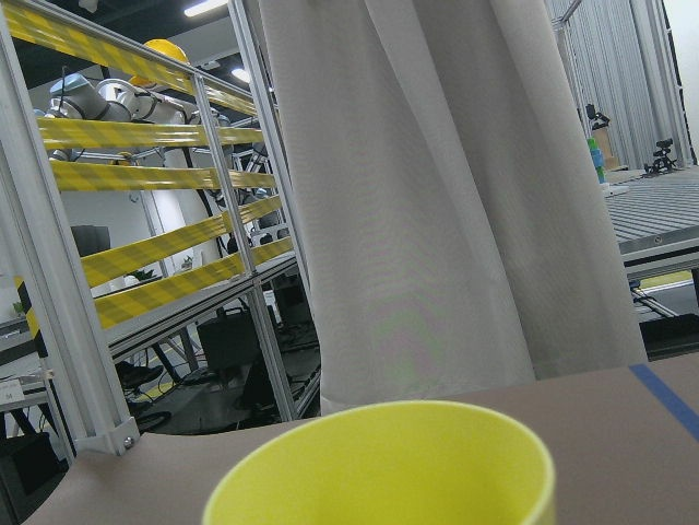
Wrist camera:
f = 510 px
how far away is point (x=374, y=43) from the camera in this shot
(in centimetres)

87.5 cm

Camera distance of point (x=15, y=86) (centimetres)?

37.2 cm

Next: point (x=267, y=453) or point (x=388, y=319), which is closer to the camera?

point (x=267, y=453)

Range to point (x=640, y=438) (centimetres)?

26.5 cm

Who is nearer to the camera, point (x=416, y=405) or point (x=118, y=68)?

point (x=416, y=405)

